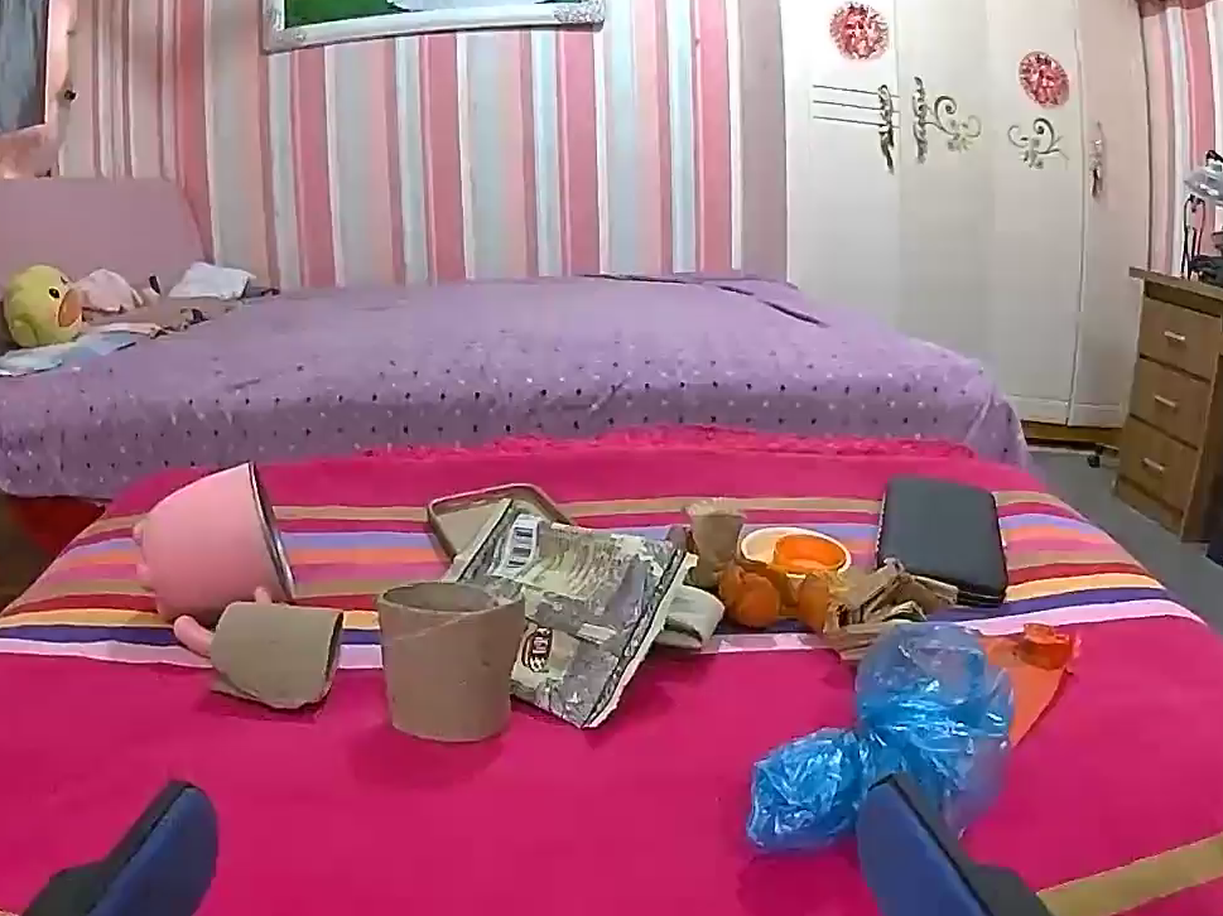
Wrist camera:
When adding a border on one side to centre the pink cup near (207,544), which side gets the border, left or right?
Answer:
left
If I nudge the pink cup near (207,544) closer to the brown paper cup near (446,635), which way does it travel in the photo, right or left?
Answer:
right
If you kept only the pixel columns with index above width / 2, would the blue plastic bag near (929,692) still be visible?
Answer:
yes
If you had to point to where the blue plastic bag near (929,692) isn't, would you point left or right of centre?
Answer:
left
